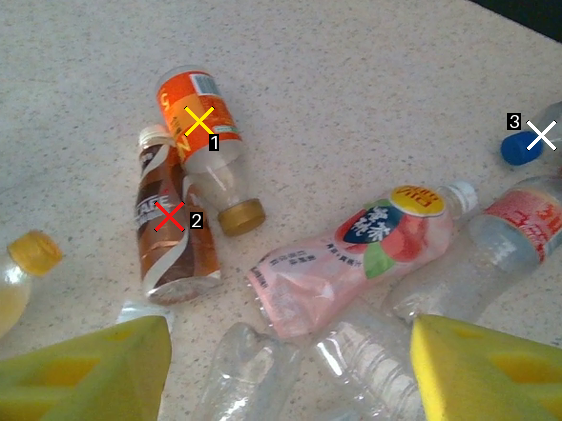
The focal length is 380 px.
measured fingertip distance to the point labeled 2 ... 0.216 m.
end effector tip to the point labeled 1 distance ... 0.259 m.
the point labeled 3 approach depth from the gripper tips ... 0.278 m.
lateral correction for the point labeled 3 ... Right 0.244 m.
